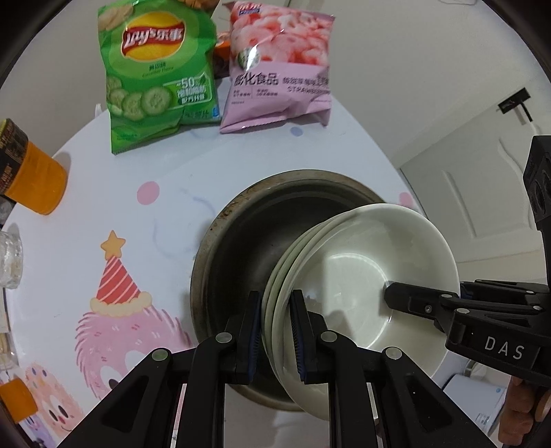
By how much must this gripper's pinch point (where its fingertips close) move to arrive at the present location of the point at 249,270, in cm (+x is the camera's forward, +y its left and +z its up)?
(3.1, 2.1, 1.2)

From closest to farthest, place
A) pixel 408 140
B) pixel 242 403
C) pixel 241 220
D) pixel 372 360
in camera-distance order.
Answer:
1. pixel 372 360
2. pixel 241 220
3. pixel 242 403
4. pixel 408 140

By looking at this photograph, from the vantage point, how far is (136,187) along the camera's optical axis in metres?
0.170

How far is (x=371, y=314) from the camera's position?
0.430 ft

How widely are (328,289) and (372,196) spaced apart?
0.279 ft

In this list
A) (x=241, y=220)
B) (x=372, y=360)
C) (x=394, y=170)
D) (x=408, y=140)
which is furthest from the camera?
(x=408, y=140)

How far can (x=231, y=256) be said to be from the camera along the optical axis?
14.3cm

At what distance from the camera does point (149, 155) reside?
177 millimetres

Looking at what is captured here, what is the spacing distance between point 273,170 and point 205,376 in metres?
0.186

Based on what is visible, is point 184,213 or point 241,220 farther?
point 184,213

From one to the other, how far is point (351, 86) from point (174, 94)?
3.090 feet

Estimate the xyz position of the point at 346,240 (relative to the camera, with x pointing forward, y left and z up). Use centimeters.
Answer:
(11.9, -4.1, 0.1)

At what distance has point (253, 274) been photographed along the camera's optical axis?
0.164 meters

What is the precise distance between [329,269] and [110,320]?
200mm

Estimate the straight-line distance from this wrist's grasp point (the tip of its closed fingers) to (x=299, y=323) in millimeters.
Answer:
48

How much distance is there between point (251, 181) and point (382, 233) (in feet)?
0.427

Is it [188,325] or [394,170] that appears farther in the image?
[394,170]

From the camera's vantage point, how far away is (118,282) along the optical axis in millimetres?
153

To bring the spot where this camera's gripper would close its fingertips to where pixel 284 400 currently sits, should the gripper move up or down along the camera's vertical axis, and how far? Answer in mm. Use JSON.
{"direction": "down", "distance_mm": 76}

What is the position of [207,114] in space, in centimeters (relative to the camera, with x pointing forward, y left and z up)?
(17.0, 6.7, 12.2)

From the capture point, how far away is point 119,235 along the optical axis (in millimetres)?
160

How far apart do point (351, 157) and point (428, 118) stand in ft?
2.508

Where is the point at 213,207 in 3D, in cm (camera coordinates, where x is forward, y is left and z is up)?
(18.3, 5.7, 3.0)

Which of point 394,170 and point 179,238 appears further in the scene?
point 394,170

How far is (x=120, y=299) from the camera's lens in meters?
0.151

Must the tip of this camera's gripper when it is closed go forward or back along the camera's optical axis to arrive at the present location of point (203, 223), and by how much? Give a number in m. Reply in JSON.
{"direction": "forward", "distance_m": 0.049}

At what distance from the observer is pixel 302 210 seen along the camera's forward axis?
0.169m
